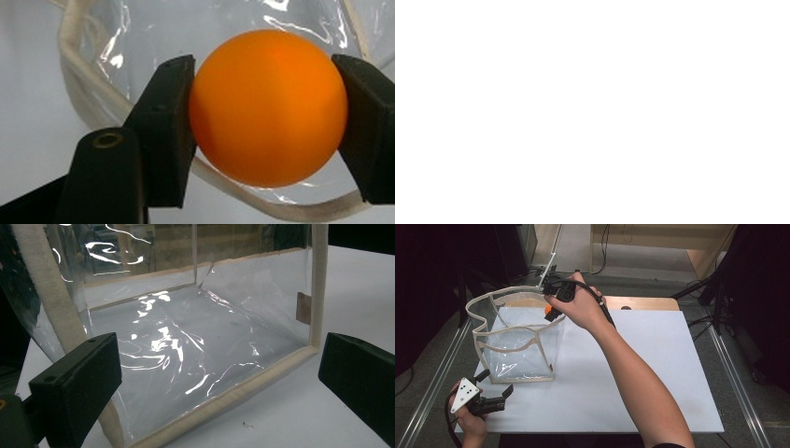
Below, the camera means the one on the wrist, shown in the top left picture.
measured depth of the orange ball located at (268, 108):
8.2 centimeters
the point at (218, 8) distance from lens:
32.0 centimeters
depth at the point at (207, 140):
9.1 centimeters
